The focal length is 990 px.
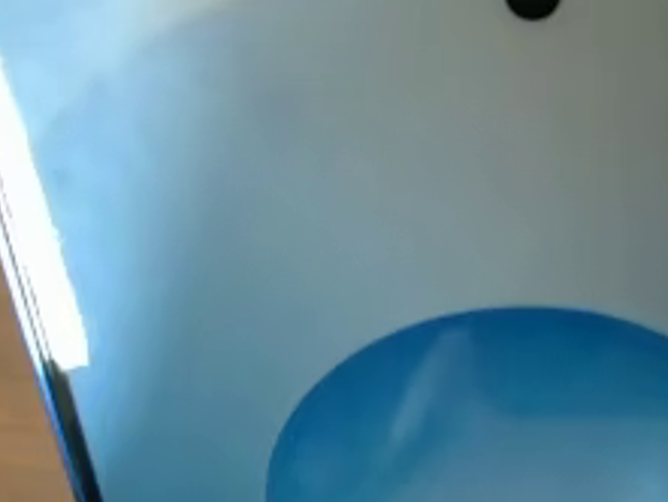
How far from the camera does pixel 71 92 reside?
67mm

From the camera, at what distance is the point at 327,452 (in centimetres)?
7.7

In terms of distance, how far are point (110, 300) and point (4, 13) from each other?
20 mm

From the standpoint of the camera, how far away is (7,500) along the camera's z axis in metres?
0.254

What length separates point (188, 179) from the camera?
0.068 metres

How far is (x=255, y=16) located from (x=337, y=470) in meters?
0.035

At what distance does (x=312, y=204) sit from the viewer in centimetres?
6.7

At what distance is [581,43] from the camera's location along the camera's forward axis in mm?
59

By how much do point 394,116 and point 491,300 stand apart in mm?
15

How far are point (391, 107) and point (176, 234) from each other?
18 mm

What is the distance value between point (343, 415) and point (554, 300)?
0.019 metres

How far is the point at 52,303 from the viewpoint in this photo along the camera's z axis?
7.5 centimetres

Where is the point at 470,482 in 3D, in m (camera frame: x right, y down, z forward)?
(0.011, 0.018, 0.076)

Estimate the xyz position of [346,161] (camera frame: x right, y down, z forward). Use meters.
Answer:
(0.001, -0.006, 0.065)

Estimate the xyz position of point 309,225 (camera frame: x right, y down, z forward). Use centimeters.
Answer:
(-0.1, -0.2, 6.8)

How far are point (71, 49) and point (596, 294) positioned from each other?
37mm

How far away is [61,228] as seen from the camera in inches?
2.82

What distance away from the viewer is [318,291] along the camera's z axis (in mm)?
71
